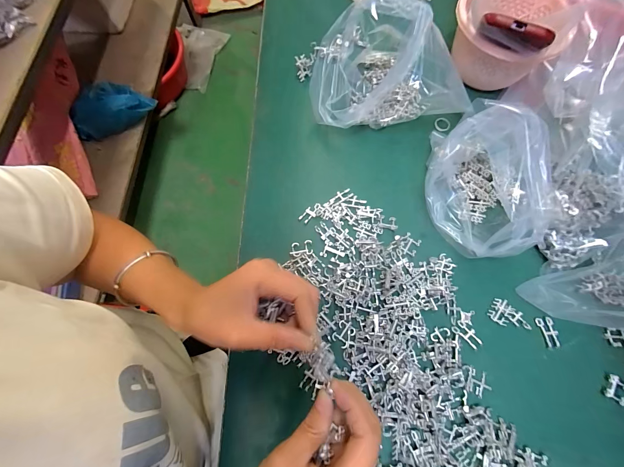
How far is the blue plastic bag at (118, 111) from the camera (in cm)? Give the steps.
Opposite edges: (78, 135), (155, 99)
Real size ≈ 29.6 cm
Apparent size = sqrt((155 - 78)^2 + (135 - 99)^2) = 85 px
Focal length ≈ 290 px
Depth = focal length * real size / apparent size = 290 * 29.6 / 85 = 101.0 cm
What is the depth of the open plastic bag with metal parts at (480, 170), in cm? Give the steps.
Opposite edges: (489, 101), (489, 257)
Real size ≈ 17.6 cm
Apparent size = 257 - 101 = 156 px
Depth = focal length * real size / apparent size = 290 * 17.6 / 156 = 32.7 cm
